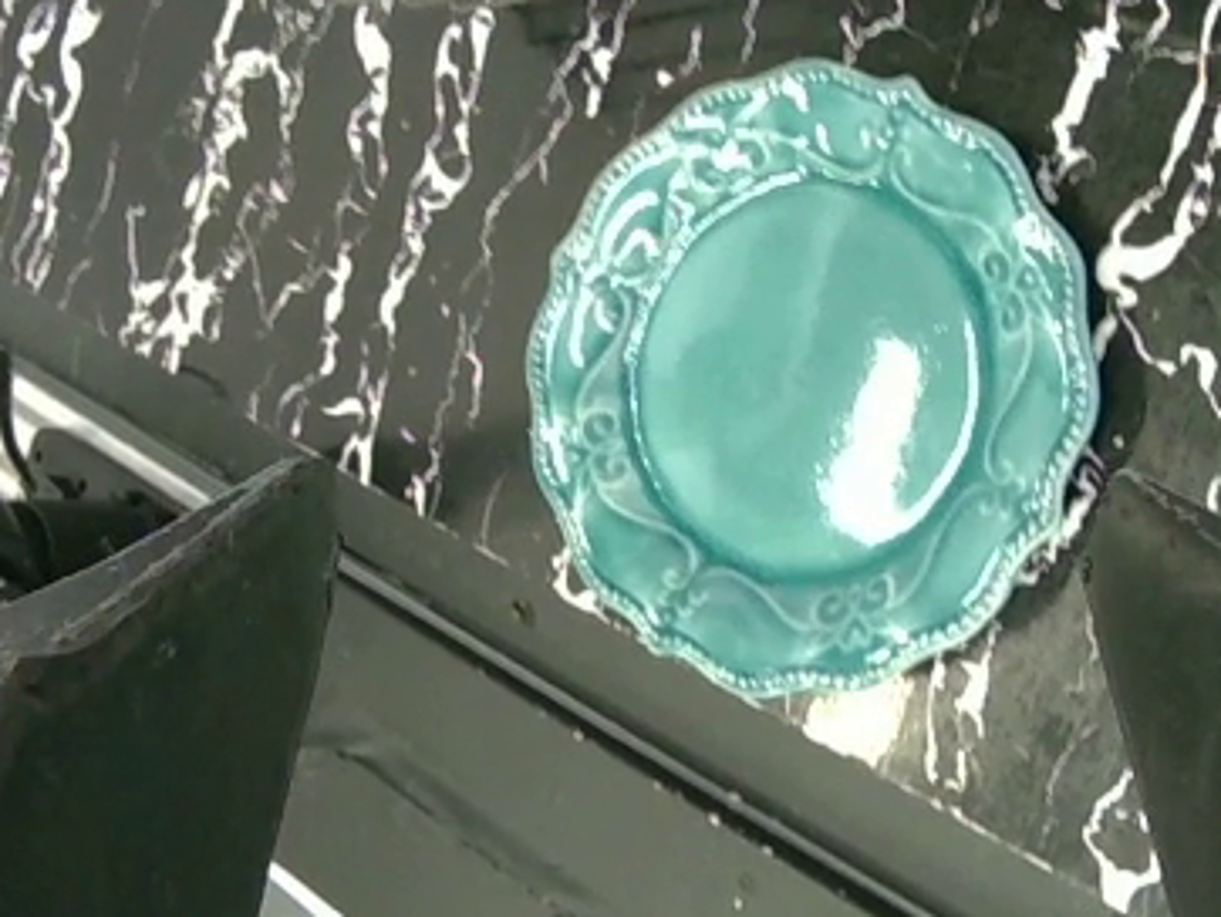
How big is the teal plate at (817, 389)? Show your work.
Physical size ≈ 20.1 cm
Edges: (654, 645), (969, 122)
Apparent size = √((969 − 654)² + (645 − 122)²) = 611 px
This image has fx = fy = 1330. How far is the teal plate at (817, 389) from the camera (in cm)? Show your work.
Depth = focal length × physical size ÷ apparent size = 1330 × 20.1 ÷ 611 = 43.8 cm
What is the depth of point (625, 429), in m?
0.476
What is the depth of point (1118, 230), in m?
0.406
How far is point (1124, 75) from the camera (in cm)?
41.0
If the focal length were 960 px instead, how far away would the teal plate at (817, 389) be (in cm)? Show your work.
Depth = focal length × physical size ÷ apparent size = 960 × 20.1 ÷ 611 = 31.6 cm
